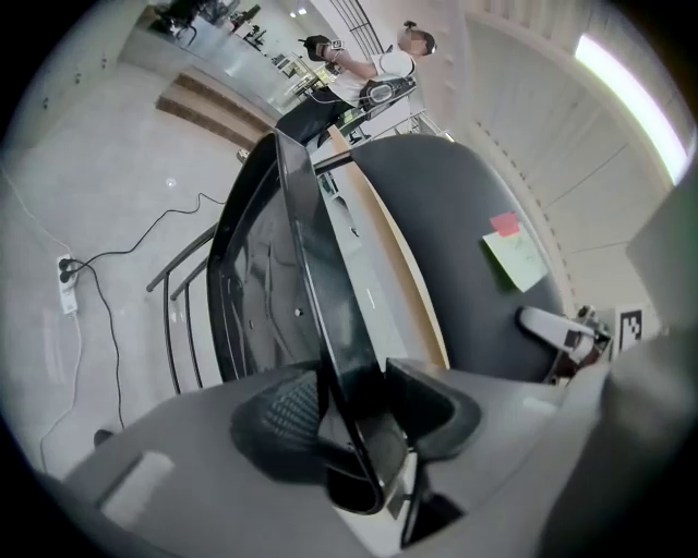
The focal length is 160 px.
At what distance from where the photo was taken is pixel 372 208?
0.325 metres

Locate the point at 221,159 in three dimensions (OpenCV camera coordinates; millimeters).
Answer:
(-969, -870, 850)

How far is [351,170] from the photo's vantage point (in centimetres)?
34.8

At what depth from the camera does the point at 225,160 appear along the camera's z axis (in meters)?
0.873

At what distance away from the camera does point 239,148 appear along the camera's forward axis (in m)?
1.028

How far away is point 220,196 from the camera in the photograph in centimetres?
78.9

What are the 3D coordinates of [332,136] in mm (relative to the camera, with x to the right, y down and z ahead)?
(-64, -408, 385)

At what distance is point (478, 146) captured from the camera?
2103mm

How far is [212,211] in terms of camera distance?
0.713 m

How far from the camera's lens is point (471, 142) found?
2194 mm

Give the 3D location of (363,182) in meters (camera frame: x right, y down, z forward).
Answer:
(0.021, -0.210, 0.331)

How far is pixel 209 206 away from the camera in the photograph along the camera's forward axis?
707 millimetres
